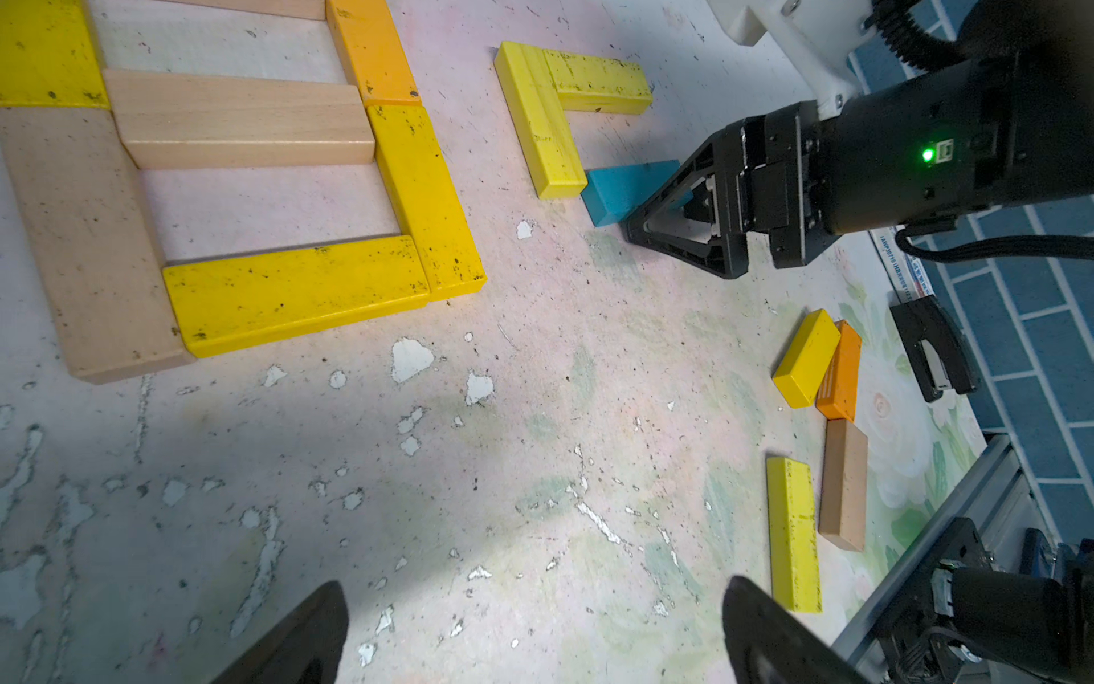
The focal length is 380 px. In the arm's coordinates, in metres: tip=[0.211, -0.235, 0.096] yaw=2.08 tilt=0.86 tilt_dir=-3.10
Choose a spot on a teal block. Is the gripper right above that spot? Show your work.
Teal block: at (621, 186)
Where the gripper would land: (445, 541)
Gap right in the image ~ 0.096 m
Gap up in the image ~ 0.192 m
Image right, in the arm's axes = (cos(yaw), sin(yaw)) = (cos(2.08), sin(2.08)) = (-0.487, 0.873)
Image up, in the arm's axes = (-sin(yaw), cos(yaw)) = (-0.873, -0.487)
Move = gap right * image right + gap up * image up = 0.096 * (-0.487, 0.873) + 0.192 * (-0.873, -0.487) = (-0.214, -0.010) m
Target = tip + move = (0.211, -0.235) + (-0.214, -0.010) = (-0.003, -0.245) m
Length of the move = sqrt((-0.214)**2 + (-0.010)**2) = 0.214 m
Lined up (within 0.02 m)? 0.214 >= 0.02, so no
